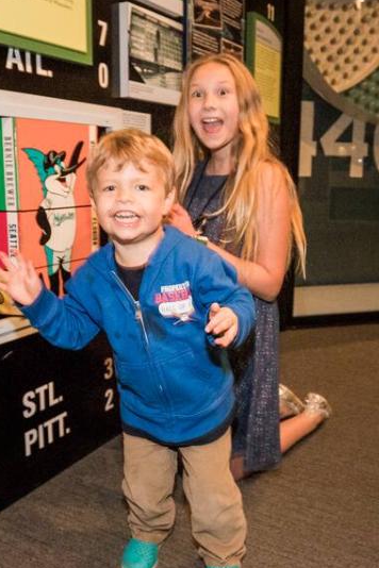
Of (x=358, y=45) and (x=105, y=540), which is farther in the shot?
(x=358, y=45)

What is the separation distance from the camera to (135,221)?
1098mm

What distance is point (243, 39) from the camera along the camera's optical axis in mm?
2556

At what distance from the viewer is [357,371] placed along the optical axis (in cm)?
276

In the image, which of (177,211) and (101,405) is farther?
(101,405)

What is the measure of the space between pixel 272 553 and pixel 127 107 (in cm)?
143

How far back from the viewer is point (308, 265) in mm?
3786

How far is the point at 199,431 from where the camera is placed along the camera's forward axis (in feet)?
4.09

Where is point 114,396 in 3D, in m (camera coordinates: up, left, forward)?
(-0.40, 0.27, 2.06)

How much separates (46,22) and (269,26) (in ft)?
5.21

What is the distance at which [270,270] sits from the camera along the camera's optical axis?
5.20 ft

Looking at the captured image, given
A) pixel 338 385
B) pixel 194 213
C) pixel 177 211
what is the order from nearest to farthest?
pixel 177 211
pixel 194 213
pixel 338 385

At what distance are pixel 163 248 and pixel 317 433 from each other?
1.26m

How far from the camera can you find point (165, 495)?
138 centimetres

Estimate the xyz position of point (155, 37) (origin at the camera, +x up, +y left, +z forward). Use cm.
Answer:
(87, 12, 196)

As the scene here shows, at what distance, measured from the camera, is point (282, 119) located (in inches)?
122

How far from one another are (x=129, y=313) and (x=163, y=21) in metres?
1.28

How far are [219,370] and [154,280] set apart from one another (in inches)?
10.6

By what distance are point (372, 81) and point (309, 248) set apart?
3.58 ft

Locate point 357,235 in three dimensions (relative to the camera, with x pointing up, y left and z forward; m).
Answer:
(0.33, -1.13, 3.85)

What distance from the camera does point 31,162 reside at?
1530 mm

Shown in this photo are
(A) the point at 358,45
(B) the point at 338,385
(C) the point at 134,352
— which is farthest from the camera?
(A) the point at 358,45

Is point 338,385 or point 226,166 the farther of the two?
point 338,385
